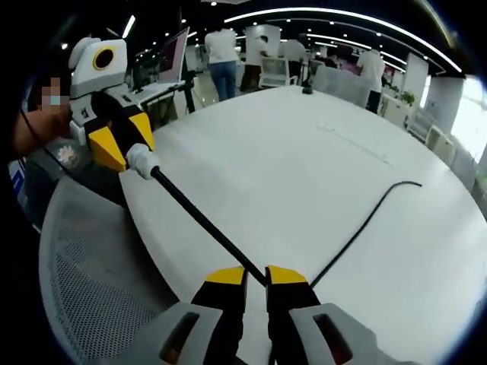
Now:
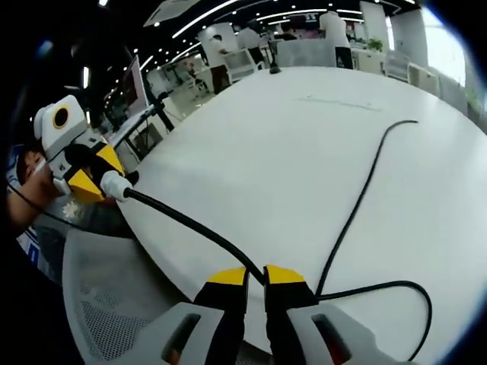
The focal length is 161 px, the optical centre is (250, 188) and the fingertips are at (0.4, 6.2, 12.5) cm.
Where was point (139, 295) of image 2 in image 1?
[111, 259]
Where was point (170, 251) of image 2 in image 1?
[160, 232]
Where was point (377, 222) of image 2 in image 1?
[361, 263]
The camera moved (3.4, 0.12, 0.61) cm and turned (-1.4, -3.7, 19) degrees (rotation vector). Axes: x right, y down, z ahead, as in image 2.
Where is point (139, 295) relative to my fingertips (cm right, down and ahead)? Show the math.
Same point in image 1: (111, 259)
Lens distortion: too large to triangulate
Depth ≈ 16.7 cm
Right of the camera ≈ -17.5 cm
Down from the camera ≈ 16.9 cm
From the fingertips = (right, down, depth) − fingertips = (-17.5, 16.9, 16.7) − (0.4, 6.2, 12.5) = (-17.9, 10.7, 4.2) cm
Between the fingers? no
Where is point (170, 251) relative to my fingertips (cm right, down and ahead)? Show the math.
Same point in image 1: (160, 232)
Lens distortion: too large to triangulate
Depth ≈ 24.1 cm
Right of the camera ≈ -13.9 cm
Down from the camera ≈ 10.9 cm
From the fingertips = (right, down, depth) − fingertips = (-13.9, 10.9, 24.1) − (0.4, 6.2, 12.5) = (-14.3, 4.7, 11.6) cm
Between the fingers? no
